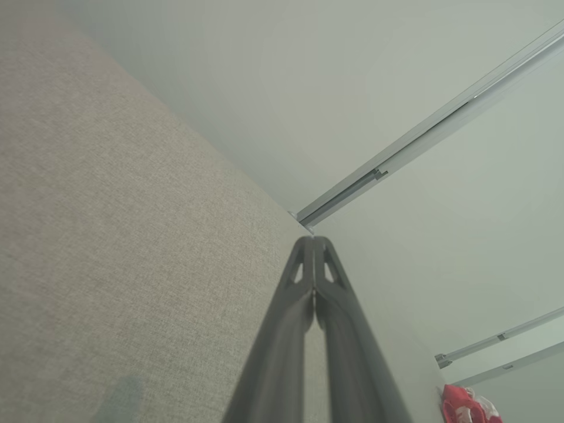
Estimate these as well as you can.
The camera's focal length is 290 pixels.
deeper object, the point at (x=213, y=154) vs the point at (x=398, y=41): The point at (x=398, y=41).
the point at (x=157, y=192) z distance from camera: 10.1 inches.
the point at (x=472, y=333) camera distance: 40.8 inches.
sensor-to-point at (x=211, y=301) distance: 8.9 inches.
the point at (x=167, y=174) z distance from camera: 11.1 inches.
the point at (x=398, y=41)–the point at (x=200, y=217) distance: 20.7 inches.
